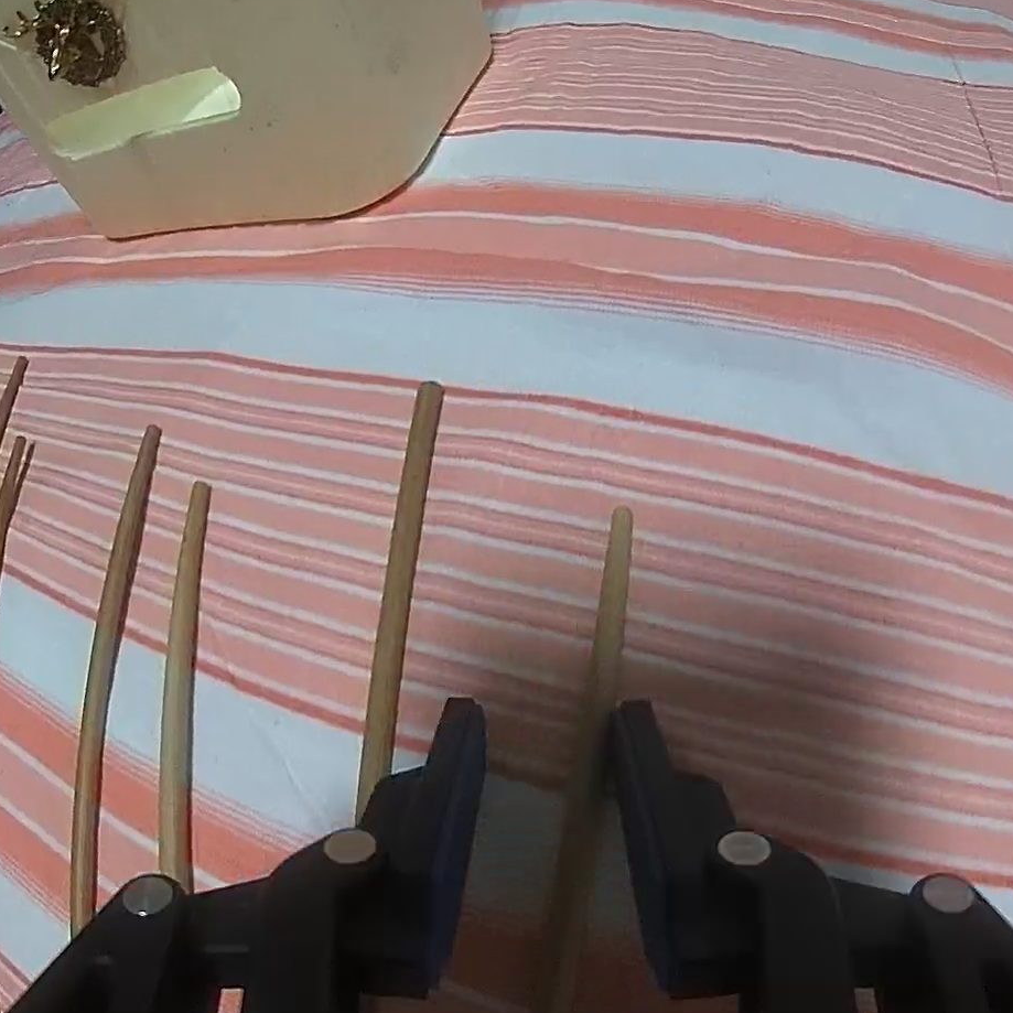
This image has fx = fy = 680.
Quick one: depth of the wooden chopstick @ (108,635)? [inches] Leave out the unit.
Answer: 5.9
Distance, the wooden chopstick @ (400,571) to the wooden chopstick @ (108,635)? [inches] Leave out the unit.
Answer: 3.4
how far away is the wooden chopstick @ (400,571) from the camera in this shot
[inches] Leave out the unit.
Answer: 5.7
